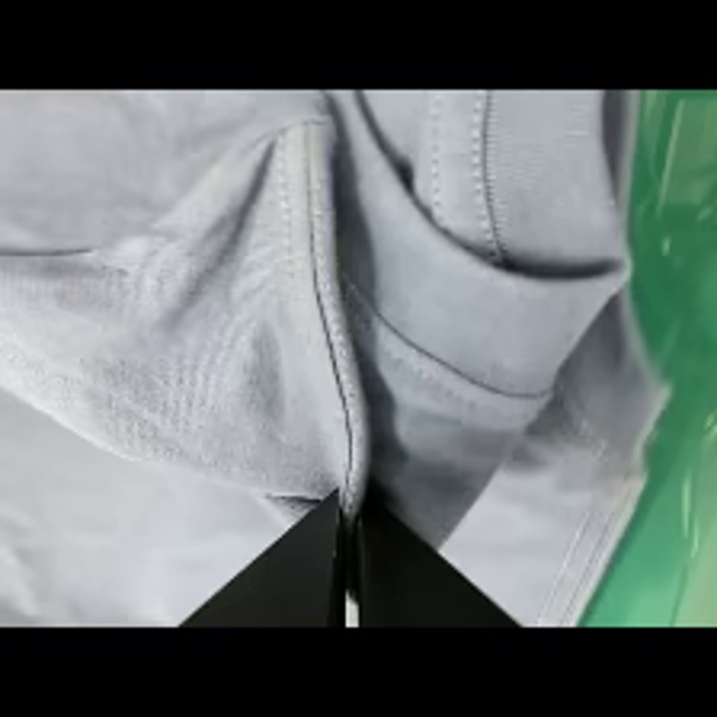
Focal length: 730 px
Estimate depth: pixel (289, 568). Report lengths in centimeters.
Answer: 12.5 centimeters.
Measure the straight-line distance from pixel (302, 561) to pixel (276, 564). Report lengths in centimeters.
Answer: 0.5 centimeters.
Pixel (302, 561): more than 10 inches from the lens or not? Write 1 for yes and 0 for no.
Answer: 0
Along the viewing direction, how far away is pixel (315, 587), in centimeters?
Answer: 11.8 centimeters.
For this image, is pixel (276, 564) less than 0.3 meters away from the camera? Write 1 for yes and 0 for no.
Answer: 1
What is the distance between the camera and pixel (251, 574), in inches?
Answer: 4.8 inches.
